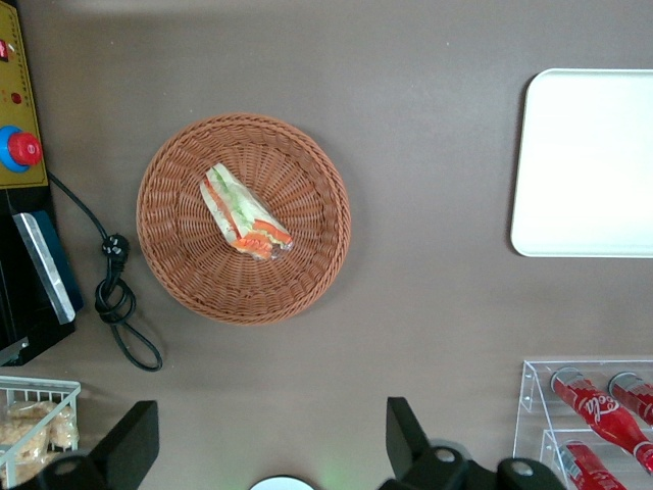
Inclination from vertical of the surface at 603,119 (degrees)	90
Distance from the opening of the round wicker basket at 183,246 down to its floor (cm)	3.9
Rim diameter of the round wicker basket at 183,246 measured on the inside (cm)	27.5
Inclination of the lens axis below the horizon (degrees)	79
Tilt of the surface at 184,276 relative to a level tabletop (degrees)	51
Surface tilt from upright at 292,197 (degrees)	89
